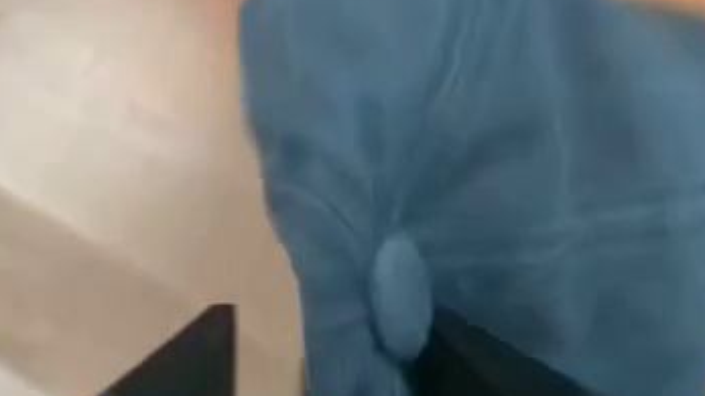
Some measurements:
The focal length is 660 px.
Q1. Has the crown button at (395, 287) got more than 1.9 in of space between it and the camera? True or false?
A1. true

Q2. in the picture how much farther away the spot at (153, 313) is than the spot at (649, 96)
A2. 2.2 in

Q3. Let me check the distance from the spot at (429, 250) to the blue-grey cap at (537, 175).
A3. 1.2 in

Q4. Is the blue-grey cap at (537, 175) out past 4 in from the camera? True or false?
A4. true

